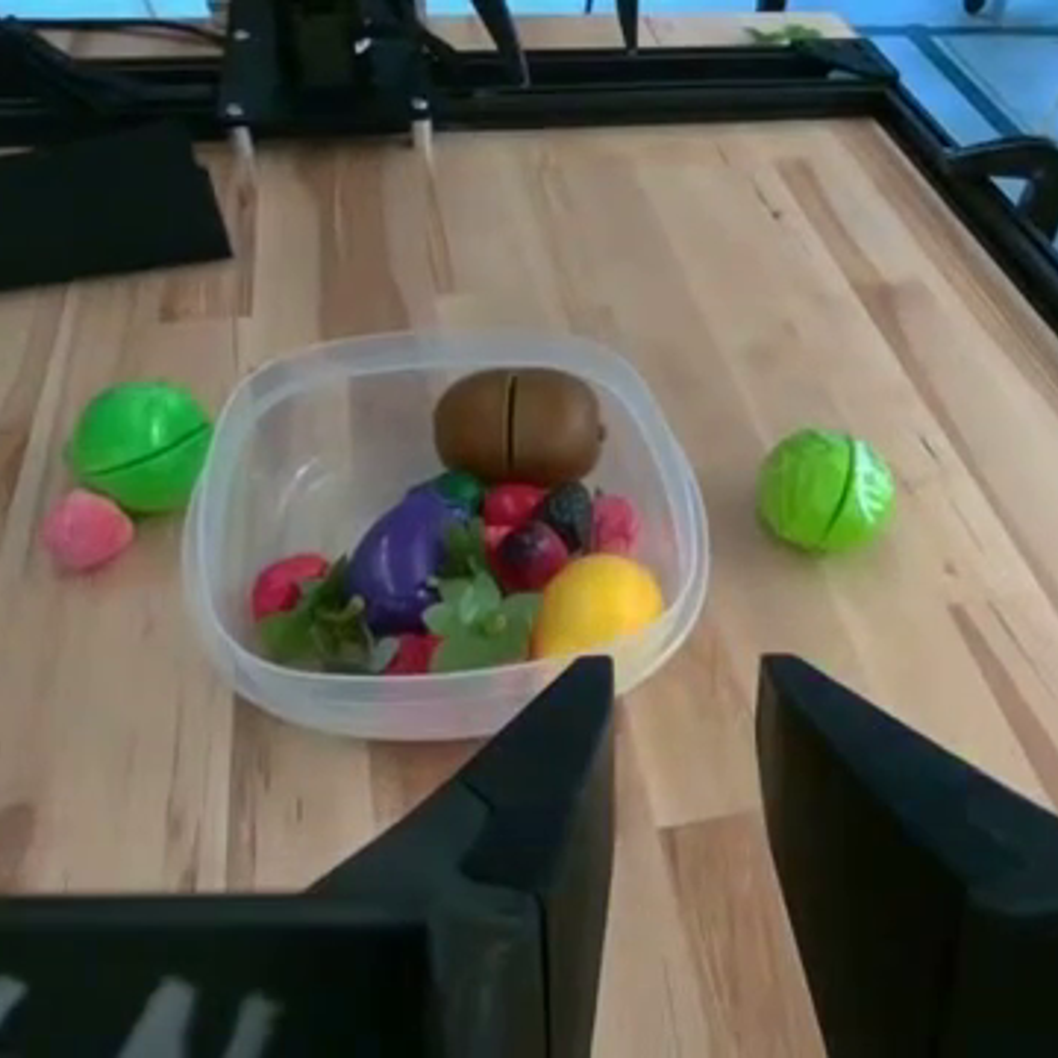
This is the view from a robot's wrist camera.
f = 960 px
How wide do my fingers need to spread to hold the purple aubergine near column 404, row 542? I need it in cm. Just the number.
2.9
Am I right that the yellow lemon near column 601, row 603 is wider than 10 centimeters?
no
